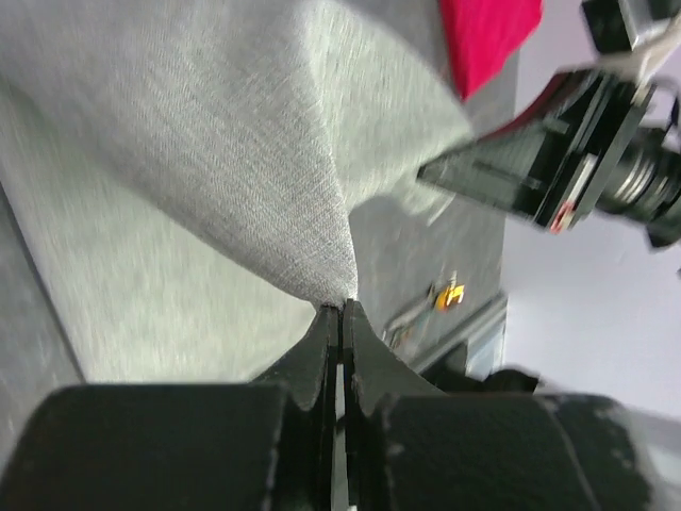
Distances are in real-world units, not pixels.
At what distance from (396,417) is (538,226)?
271mm

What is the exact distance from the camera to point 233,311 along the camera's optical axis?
1.033 feet

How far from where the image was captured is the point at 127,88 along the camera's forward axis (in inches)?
6.44

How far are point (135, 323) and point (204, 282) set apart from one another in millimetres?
52

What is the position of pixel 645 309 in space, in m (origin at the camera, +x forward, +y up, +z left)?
(0.689, -0.087, -0.500)

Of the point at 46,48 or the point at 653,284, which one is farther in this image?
the point at 653,284

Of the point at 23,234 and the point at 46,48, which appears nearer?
the point at 46,48

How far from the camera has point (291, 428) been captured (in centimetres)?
4.0

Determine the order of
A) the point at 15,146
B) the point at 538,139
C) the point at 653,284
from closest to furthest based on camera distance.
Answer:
the point at 15,146 → the point at 538,139 → the point at 653,284

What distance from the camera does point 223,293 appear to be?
0.30 m

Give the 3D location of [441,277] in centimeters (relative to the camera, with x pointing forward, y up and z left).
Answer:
(59.0, -2.9, -13.4)

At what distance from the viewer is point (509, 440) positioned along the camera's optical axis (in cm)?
3.1

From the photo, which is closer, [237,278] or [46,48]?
[46,48]

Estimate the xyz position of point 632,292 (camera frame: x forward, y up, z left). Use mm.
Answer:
(694, -59, -481)

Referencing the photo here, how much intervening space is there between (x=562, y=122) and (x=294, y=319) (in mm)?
253

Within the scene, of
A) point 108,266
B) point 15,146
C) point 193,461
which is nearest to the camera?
point 193,461

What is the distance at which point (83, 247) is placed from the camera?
0.23 m

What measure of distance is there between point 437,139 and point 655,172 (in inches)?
5.51

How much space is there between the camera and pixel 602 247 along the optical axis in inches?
27.69

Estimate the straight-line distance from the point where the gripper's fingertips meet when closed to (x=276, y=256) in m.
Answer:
0.03

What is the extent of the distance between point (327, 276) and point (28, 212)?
16.7cm

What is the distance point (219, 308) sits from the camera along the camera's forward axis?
12.02 inches

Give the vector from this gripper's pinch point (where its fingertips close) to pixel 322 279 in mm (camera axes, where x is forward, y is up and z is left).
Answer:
(0, 11, 7)

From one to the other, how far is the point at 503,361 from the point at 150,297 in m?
0.80

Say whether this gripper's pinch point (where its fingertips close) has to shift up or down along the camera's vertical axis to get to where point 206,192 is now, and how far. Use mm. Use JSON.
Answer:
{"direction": "up", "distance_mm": 43}

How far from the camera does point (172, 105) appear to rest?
16.1 cm

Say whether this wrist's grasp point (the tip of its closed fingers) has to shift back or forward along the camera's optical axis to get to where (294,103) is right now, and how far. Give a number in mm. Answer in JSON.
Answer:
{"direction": "forward", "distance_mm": 20}
